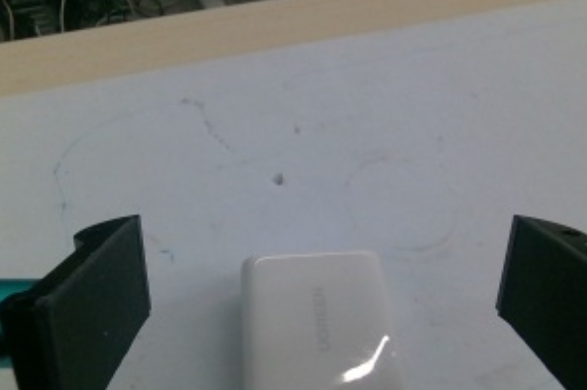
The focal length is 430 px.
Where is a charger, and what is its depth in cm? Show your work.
Location: (321, 359)
Endpoints: (245, 364), (396, 357)
Span in pixels = √((396 − 245)² + (364 − 357)²) = 151 px
Physical span ≈ 4.3 cm
Distance from the camera = focal length × physical span ÷ span in pixels = 430 × 4.3 ÷ 151 = 12.2 cm
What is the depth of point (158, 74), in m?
0.231
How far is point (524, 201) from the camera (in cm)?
19.3
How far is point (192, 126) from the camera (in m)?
0.211
